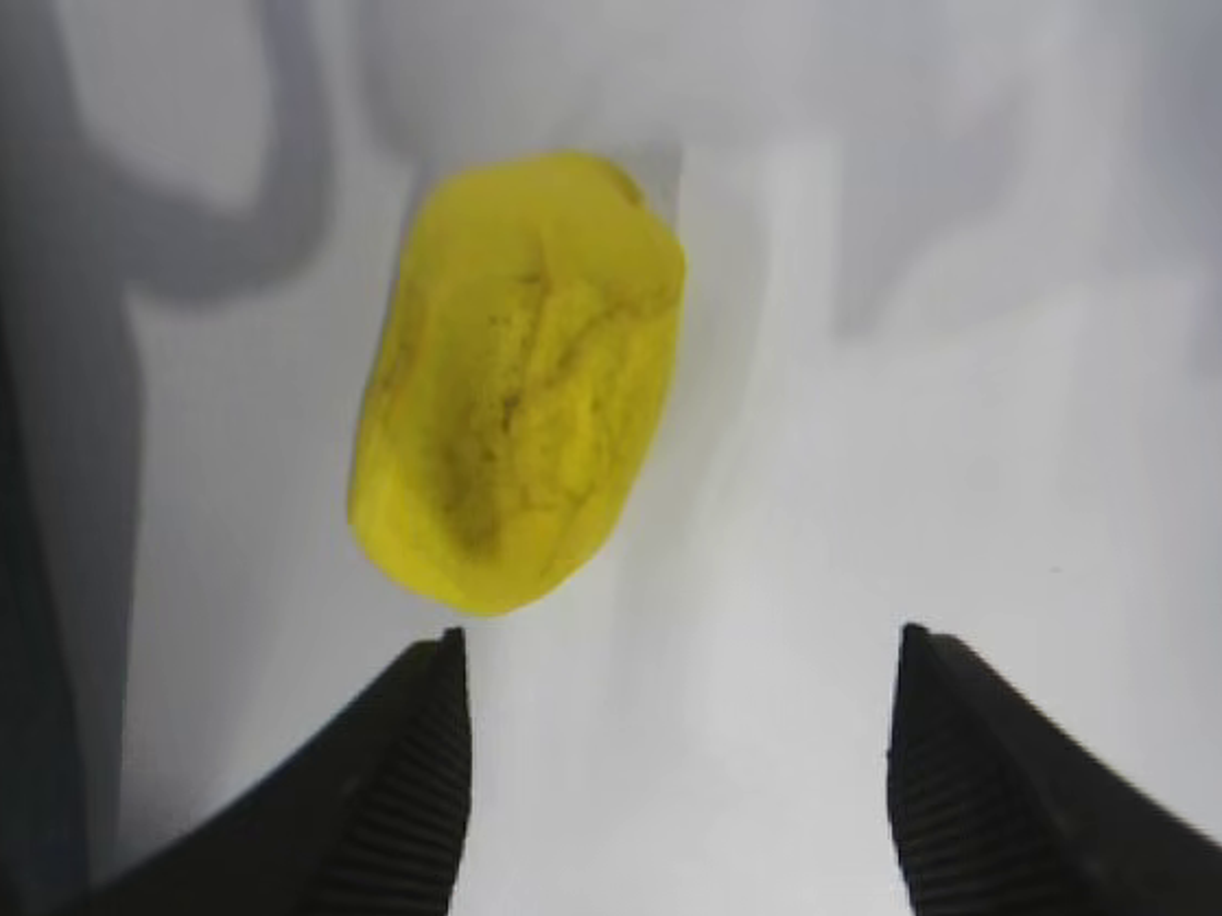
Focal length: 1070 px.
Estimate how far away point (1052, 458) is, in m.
0.176
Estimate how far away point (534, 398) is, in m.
0.135
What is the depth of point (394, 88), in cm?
17.6
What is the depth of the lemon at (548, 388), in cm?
14.5
